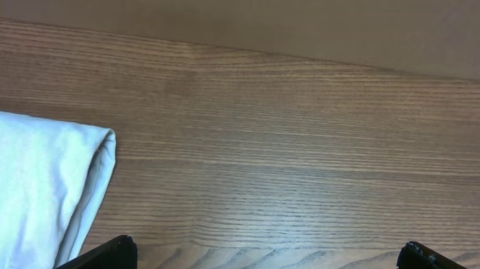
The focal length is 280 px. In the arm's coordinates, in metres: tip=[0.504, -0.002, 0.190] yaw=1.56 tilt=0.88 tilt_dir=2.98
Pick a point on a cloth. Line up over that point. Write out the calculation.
Cloth: at (55, 154)
Where the gripper would land: (231, 266)
Offset right in the image: about -0.157 m
Offset up in the image: about 0.084 m
Image right, in the arm's axes = (cos(yaw), sin(yaw)) = (cos(1.56), sin(1.56)) = (0.011, 1.000)
Image up, in the arm's axes = (-sin(yaw), cos(yaw)) = (-1.000, 0.011)
Move = offset right * image right + offset up * image up = -0.157 * (0.011, 1.000) + 0.084 * (-1.000, 0.011) = (-0.086, -0.156) m
Target = tip + move = (0.504, -0.002) + (-0.086, -0.156) = (0.418, -0.158) m
Length of the move = sqrt((-0.086)^2 + (-0.156)^2) = 0.178 m
Lined up to begin with (within 0.02 m)? 0.178 >= 0.02, so no
